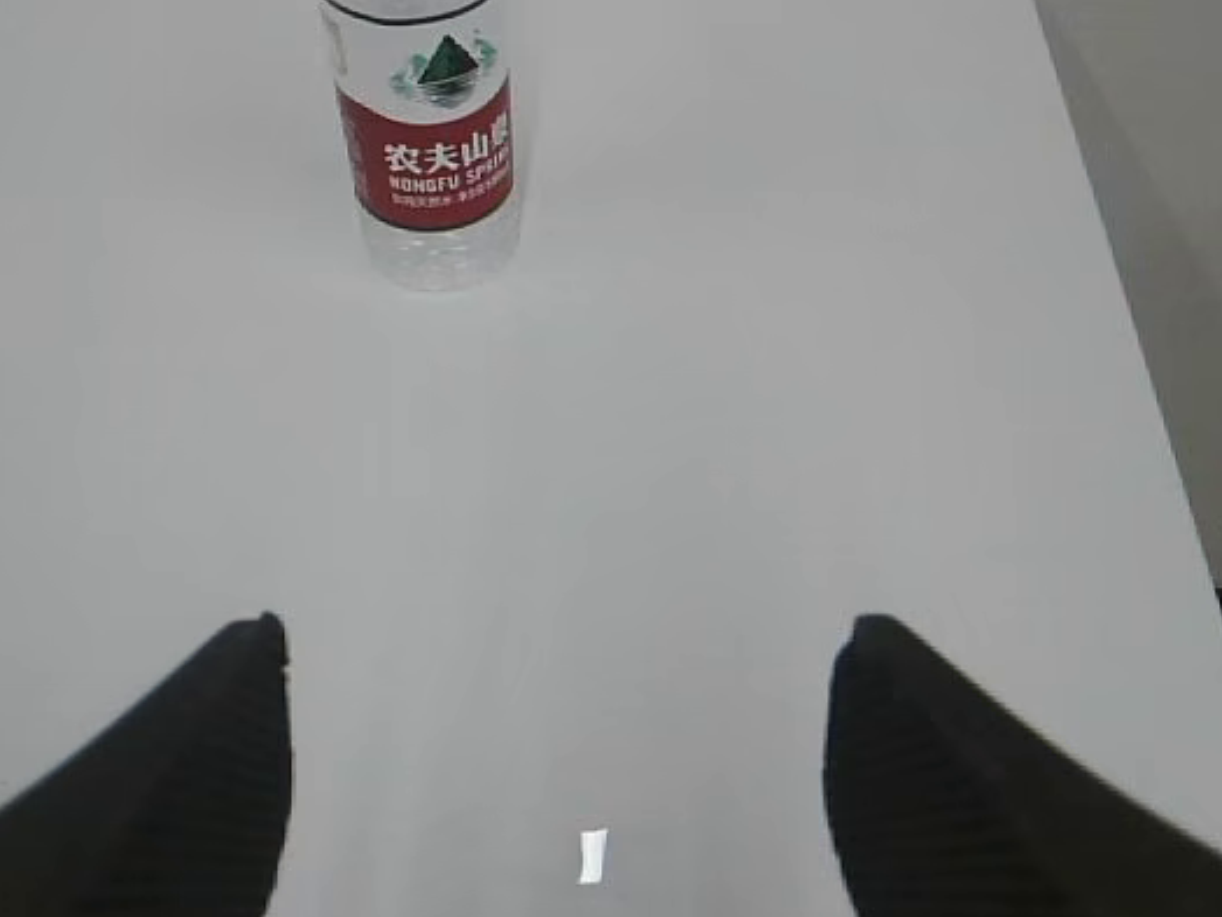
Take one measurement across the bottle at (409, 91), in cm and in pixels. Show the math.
Real size ≈ 6.0 cm
Opposite edges: (336, 96), (508, 85)
Size in the image = sqrt((508 - 336)^2 + (96 - 85)^2) = 172 px
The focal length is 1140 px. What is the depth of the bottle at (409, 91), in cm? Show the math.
Depth = focal length * real size / size in the image = 1140 * 6.0 / 172 = 39.8 cm
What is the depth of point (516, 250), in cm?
47.6
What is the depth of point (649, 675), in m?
0.358
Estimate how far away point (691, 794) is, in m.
0.335
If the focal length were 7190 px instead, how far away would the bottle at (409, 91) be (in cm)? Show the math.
Depth = focal length * real size / size in the image = 7190 * 6.0 / 172 = 250.8 cm
